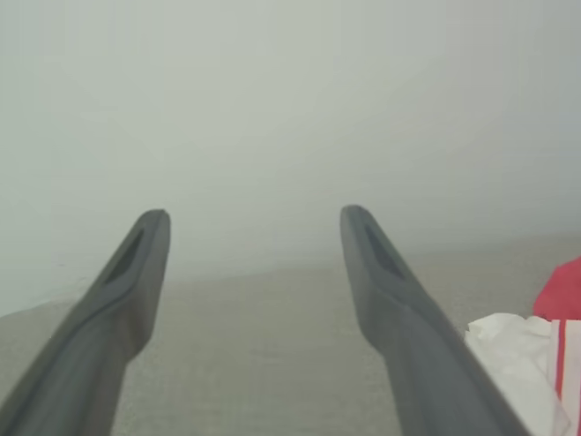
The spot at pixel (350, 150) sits 607 mm from the camera.
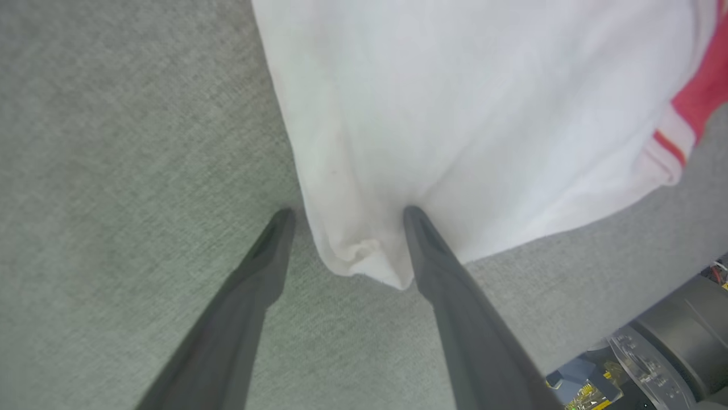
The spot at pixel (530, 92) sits 90 mm from the camera.
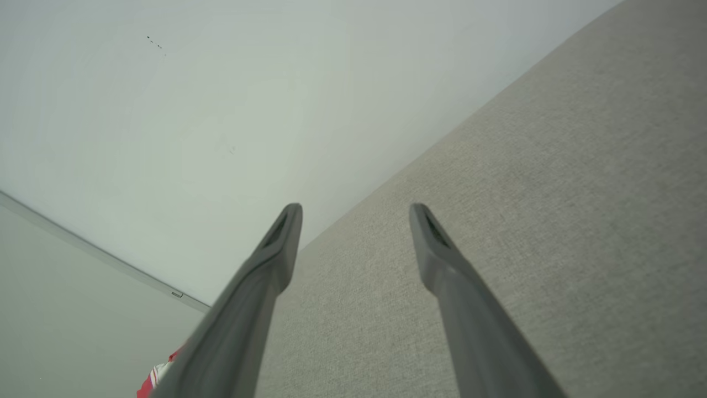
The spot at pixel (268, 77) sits 581 mm from the camera.
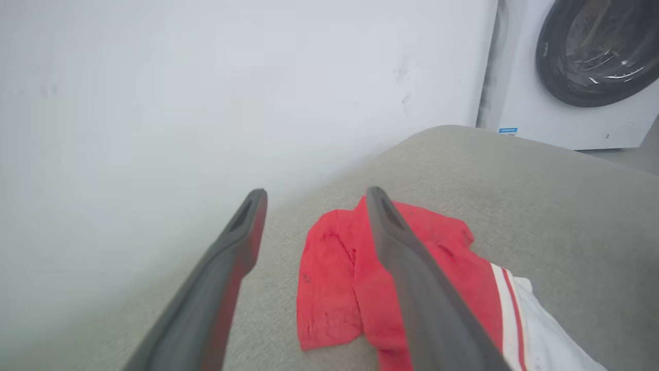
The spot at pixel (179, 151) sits 450 mm from the camera.
